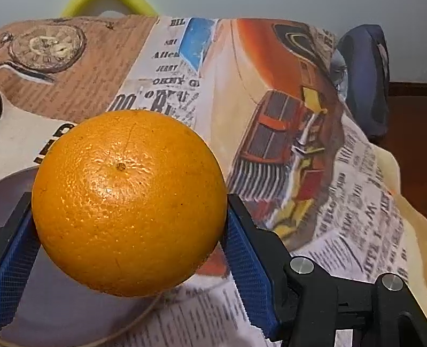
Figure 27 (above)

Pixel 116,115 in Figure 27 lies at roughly 10.4 centimeters from the camera.
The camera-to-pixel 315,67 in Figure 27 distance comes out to 46.0 centimeters.
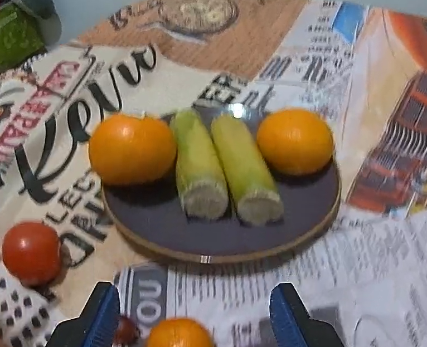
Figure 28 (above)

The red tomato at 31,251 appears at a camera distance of 21.0 centimeters.
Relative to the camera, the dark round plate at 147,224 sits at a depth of 24.8 centimeters.
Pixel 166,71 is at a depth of 44.6 centimeters.
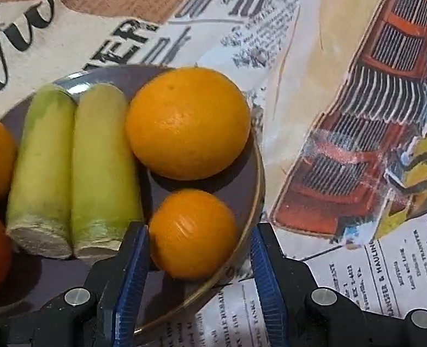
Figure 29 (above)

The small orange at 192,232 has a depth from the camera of 12.9 centimeters.
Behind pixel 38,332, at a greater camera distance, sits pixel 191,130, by 9.1 centimeters.
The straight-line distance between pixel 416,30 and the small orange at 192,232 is 24.4 centimeters.
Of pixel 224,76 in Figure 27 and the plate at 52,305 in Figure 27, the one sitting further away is pixel 224,76 in Figure 27.
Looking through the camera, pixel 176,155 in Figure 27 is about 9.6 centimeters away.
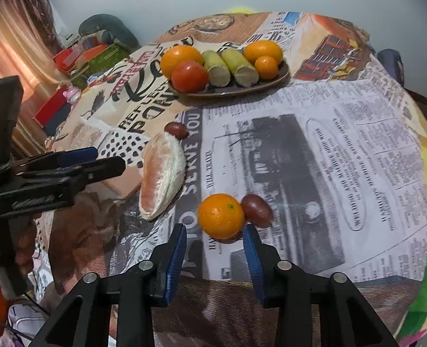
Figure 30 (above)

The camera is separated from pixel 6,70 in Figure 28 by 128.3 centimeters.
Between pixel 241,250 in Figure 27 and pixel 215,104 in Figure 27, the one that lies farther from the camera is pixel 215,104 in Figure 27.
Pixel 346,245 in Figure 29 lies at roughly 15.1 centimeters from the camera.
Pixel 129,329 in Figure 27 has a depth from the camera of 20.3 centimeters.
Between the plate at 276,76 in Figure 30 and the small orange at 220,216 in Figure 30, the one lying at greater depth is the plate.
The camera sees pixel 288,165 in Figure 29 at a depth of 18.1 centimeters.
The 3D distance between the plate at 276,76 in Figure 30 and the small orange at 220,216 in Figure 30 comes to 22.4 centimeters.
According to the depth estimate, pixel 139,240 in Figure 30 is 13.6 centimeters from the camera.
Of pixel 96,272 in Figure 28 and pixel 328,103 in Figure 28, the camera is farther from pixel 328,103 in Figure 28.
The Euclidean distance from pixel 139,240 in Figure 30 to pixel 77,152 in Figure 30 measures 13.7 centimeters.
